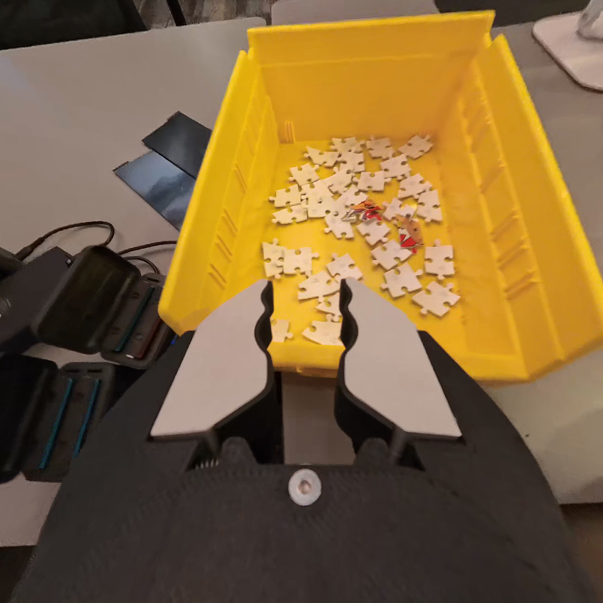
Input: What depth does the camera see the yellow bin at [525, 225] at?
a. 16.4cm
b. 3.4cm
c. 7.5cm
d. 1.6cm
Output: a
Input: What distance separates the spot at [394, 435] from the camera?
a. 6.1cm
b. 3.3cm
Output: a
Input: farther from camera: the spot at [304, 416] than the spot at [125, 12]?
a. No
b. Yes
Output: a
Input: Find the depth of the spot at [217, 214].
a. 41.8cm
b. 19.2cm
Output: b
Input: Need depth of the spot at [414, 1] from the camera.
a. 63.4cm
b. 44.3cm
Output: b
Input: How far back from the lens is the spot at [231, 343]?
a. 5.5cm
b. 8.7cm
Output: b
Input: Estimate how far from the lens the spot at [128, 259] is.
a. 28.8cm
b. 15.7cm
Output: a
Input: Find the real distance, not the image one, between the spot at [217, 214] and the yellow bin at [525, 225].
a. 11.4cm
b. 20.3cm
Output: b
